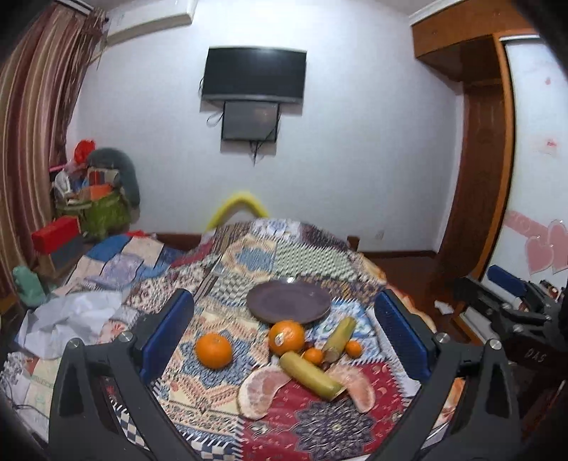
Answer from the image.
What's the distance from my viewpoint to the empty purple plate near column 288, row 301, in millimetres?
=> 494 millimetres.
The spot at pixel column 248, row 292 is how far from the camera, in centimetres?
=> 49.8 centimetres.
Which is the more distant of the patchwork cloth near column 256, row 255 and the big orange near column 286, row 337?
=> The patchwork cloth.
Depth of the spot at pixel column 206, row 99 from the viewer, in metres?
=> 1.275 metres.
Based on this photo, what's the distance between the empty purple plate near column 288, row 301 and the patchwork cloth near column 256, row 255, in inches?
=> 9.8 inches.
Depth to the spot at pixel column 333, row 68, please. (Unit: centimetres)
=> 133.3 centimetres.
